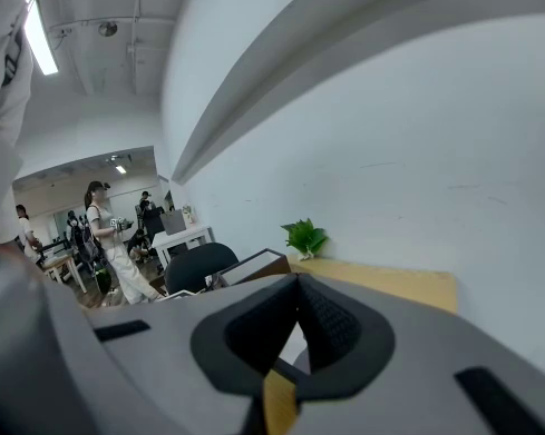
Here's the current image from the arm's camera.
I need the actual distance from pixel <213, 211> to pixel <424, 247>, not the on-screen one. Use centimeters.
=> about 161.2 centimeters
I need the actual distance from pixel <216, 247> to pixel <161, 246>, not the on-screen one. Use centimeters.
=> about 93.2 centimeters
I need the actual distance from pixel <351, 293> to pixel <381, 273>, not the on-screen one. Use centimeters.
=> about 46.9 centimeters
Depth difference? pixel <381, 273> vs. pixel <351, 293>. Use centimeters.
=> about 35.4 centimeters
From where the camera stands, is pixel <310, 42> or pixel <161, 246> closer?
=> pixel <310, 42>
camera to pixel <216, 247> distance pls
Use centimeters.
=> about 112.7 centimeters
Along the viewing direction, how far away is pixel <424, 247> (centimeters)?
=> about 34.2 centimeters
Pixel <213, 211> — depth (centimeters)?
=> about 162.3 centimeters
